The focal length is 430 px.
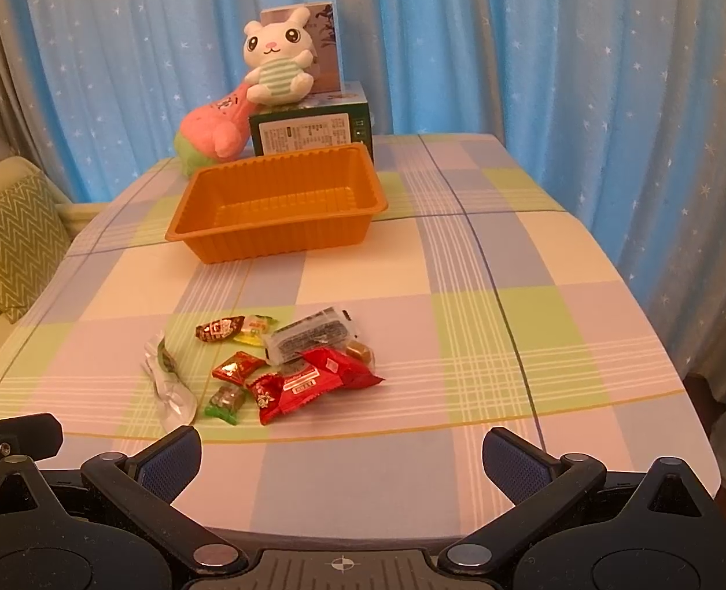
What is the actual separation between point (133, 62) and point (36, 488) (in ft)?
4.456

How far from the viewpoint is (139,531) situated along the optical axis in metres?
0.058

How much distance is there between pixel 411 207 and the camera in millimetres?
625

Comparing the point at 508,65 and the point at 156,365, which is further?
the point at 508,65

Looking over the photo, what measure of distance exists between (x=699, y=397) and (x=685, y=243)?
1.793 ft

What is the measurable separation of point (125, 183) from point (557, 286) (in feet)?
4.671

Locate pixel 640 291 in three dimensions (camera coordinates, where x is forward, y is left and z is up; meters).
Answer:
(1.097, -0.824, 0.024)

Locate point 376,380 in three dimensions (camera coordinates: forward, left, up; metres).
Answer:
(0.358, -0.012, -0.072)

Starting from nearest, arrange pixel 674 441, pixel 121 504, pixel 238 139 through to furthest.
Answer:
pixel 121 504, pixel 674 441, pixel 238 139

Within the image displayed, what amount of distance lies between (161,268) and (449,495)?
0.465m

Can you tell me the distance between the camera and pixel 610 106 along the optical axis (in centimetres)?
79.3

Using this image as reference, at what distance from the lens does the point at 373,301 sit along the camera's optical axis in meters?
0.462

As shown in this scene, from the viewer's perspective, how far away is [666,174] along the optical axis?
0.871 m

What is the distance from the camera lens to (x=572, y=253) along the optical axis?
20.12 inches

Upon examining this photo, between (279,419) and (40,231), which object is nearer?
(279,419)

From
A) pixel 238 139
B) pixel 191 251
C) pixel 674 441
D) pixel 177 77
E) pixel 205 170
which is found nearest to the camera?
pixel 674 441

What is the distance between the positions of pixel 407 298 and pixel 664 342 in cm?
114.2

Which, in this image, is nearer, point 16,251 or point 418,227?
point 418,227

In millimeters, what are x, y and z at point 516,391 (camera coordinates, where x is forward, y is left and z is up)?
(351, -133, -81)

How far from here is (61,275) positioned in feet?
1.844

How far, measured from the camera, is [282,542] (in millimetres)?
260

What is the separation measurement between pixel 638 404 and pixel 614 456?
65 mm

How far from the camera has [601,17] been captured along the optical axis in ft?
2.231
